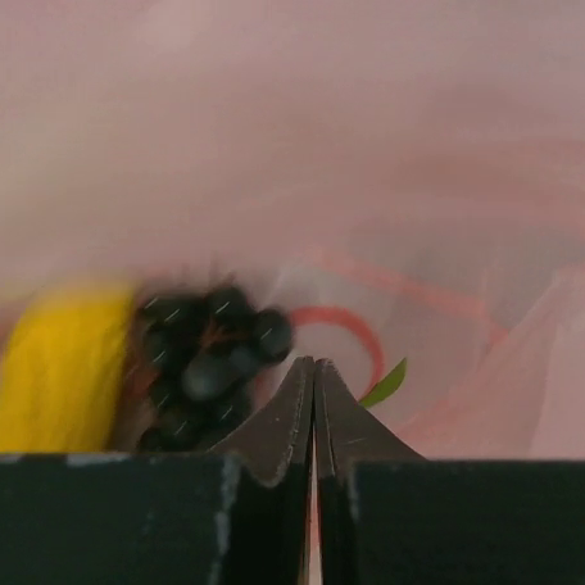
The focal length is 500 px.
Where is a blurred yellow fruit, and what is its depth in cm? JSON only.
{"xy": [60, 372], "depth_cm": 20.1}
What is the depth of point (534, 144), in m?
0.224
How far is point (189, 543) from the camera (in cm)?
3.0
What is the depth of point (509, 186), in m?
0.225
